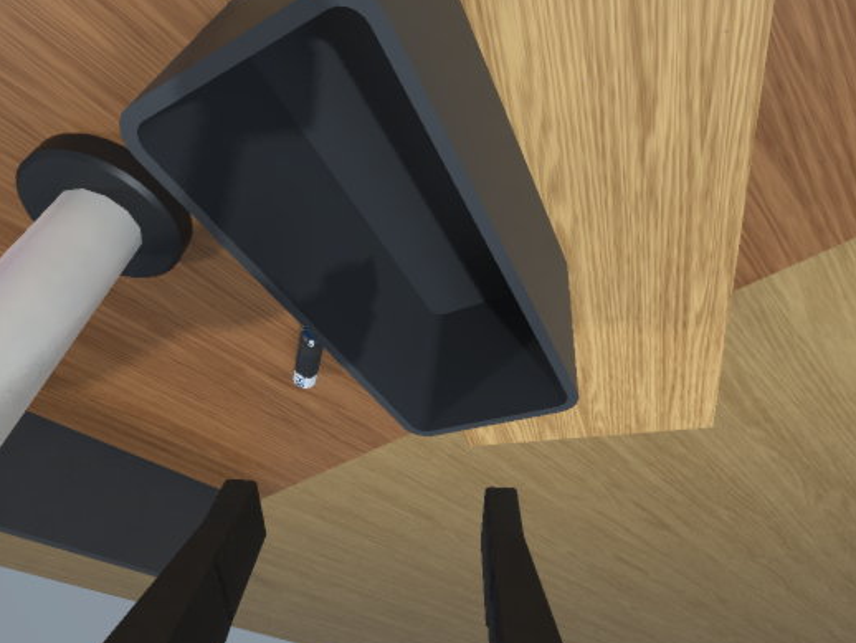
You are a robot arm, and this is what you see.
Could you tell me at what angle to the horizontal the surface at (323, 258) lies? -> 90°
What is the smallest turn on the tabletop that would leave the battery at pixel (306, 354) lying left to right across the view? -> 73°
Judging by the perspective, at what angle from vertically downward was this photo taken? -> 47°
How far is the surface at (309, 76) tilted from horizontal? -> 0°
